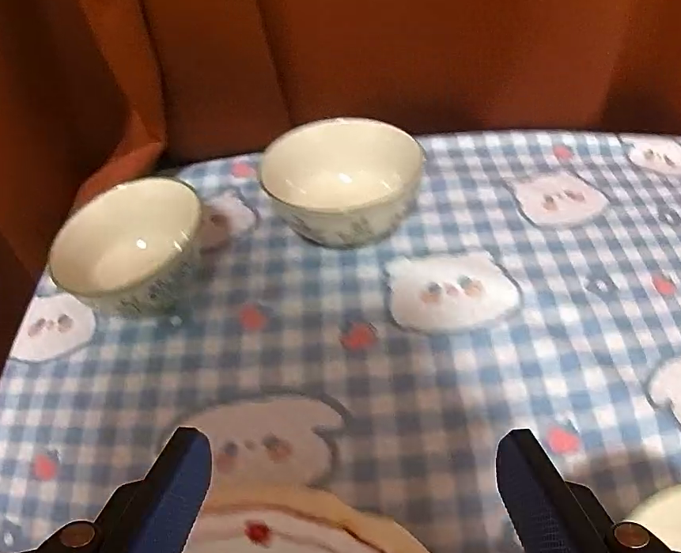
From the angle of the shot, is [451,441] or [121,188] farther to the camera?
[121,188]

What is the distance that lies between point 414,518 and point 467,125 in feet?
1.298

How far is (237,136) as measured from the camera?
47.5cm

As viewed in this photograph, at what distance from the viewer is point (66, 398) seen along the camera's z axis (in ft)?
1.034

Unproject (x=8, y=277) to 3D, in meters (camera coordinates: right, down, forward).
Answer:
(-0.405, -0.006, 0.496)

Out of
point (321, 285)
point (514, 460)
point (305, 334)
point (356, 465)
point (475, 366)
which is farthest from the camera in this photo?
point (321, 285)

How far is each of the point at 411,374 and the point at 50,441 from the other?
0.860 ft

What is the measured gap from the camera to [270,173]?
1.193 ft

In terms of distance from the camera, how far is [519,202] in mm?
418

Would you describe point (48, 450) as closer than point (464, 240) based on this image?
Yes

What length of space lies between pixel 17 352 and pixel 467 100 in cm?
48.8

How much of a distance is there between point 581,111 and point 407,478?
1.434ft

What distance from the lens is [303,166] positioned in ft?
1.289

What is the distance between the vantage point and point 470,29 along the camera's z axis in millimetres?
403

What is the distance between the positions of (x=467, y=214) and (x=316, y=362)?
0.189m

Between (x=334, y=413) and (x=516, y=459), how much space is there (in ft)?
0.688

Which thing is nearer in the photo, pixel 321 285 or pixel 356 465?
pixel 356 465

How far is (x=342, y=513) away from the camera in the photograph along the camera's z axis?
8.36 inches

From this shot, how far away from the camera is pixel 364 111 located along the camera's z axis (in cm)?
47.2

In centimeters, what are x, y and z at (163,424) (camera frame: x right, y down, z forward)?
(-11.8, 9.6, 29.8)

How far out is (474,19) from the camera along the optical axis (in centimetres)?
39.4

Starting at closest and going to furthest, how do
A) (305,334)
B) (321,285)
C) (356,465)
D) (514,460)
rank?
(514,460) → (356,465) → (305,334) → (321,285)

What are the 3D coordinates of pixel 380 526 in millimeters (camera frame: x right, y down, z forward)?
(18, 117, 208)
